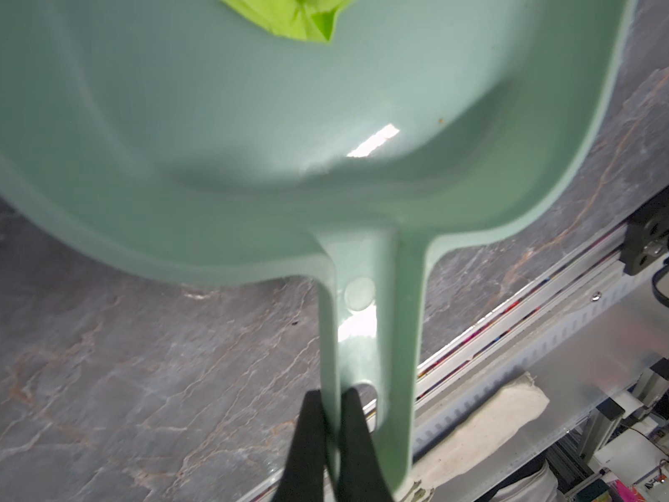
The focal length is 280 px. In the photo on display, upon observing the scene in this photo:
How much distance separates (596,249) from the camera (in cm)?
21.3

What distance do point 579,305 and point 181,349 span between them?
0.994 feet

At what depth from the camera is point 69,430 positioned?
0.112 meters

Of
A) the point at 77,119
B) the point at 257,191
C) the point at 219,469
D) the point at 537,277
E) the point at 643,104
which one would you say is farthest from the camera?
the point at 537,277

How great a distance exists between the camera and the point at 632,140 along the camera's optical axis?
6.17 inches

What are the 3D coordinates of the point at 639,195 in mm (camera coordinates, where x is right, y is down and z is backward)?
(200, -34, -191)

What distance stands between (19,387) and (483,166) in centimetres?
17.4

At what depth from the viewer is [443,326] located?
18.2cm

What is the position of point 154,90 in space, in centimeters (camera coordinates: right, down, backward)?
(-4.4, -3.6, -6.6)

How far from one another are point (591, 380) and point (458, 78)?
19.66 inches

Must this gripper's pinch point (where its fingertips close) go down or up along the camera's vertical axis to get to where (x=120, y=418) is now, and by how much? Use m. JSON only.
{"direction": "down", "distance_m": 0.018}

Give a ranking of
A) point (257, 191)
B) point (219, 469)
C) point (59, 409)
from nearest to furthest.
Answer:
point (257, 191), point (59, 409), point (219, 469)

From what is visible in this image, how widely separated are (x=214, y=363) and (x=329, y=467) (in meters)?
0.079

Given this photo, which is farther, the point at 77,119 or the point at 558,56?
the point at 558,56

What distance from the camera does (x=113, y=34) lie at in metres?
0.059

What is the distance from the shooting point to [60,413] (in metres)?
0.106

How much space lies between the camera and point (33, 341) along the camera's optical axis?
88 millimetres

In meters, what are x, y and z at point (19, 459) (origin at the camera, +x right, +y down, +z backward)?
(-0.127, 0.079, -0.110)

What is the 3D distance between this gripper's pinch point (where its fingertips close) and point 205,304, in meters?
0.056

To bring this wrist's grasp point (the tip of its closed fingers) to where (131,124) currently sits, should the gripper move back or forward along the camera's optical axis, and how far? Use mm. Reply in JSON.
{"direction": "back", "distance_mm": 28}

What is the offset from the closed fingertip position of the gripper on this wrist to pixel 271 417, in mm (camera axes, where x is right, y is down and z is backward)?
(-33, 40, -67)

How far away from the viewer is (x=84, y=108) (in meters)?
0.060

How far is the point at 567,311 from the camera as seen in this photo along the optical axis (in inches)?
9.72

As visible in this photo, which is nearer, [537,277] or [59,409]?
[59,409]

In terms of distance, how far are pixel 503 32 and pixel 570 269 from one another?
0.637 ft

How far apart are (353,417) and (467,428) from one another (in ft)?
0.873

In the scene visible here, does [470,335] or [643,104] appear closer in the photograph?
[643,104]
